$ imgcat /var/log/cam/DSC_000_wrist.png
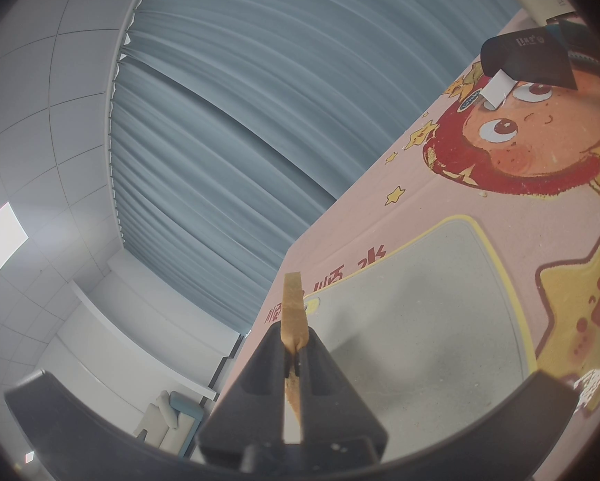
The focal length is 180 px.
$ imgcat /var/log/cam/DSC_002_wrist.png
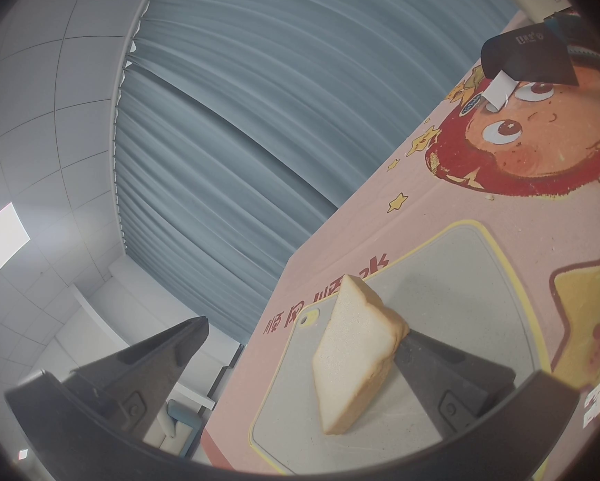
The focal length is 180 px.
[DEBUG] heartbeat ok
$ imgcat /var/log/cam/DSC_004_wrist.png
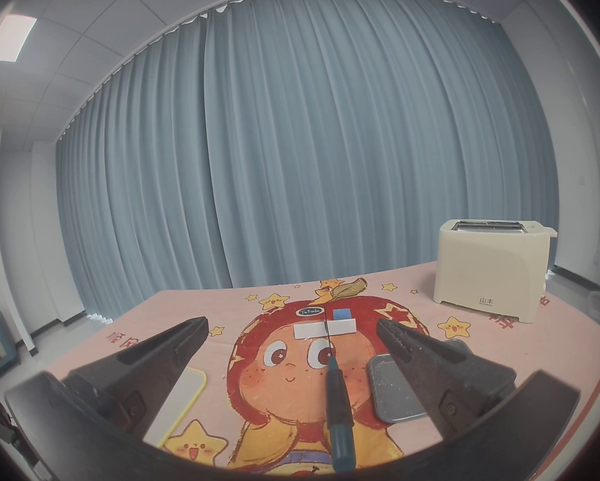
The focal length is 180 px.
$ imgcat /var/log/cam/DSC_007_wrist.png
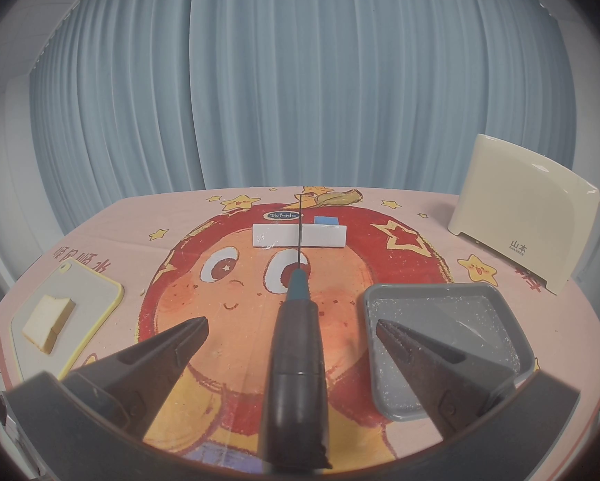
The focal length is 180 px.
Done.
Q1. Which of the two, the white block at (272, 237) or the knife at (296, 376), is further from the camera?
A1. Farther: the white block

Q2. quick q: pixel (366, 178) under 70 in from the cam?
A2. yes

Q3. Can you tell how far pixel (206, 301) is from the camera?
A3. Approximately 6.1 in.

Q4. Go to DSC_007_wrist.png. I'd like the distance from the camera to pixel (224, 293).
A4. Approximately 6.4 in.

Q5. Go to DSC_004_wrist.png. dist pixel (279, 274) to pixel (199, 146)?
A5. The distance is about 37.8 in.

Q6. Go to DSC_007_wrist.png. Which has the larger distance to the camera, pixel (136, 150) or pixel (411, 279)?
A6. Pixel (136, 150) sits farther back.

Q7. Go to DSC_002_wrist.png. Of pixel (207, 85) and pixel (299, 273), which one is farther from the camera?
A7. The farther one is pixel (207, 85).

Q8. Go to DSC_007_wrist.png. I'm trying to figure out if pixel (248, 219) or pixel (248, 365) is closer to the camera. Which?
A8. It's pixel (248, 365).

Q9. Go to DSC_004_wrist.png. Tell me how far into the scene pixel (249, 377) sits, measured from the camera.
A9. 9.4 in or so.

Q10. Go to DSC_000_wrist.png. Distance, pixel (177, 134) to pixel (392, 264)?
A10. About 58.3 in apart.

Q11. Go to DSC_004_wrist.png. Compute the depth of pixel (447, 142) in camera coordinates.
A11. Around 32.7 in.

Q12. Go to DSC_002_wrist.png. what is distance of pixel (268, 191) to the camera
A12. Pixel (268, 191) sits about 42.4 in away.

